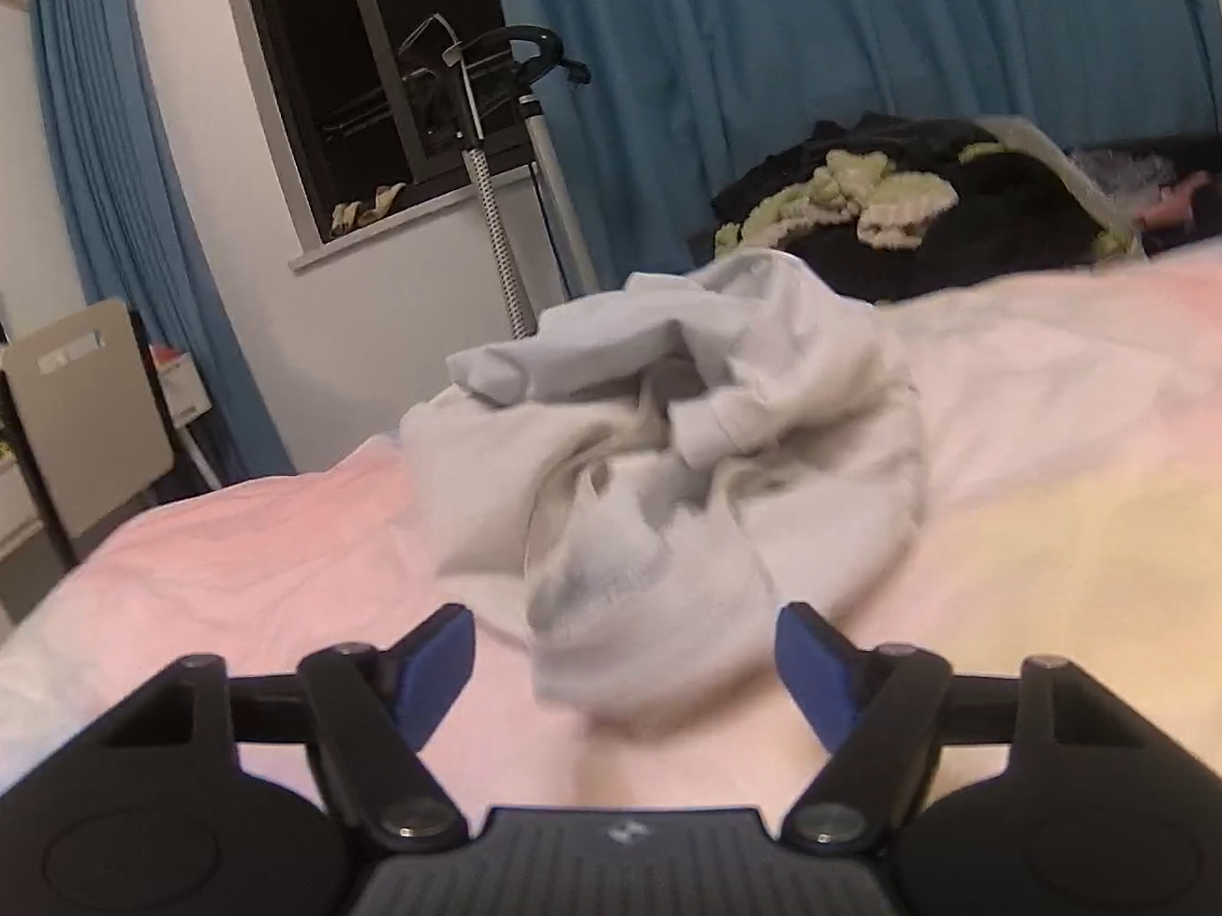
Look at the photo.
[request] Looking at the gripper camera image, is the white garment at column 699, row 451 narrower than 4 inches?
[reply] nope
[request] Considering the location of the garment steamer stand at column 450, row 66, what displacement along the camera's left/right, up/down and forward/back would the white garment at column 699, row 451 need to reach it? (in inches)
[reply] 12.5 to the left, 25.4 up and 30.5 forward
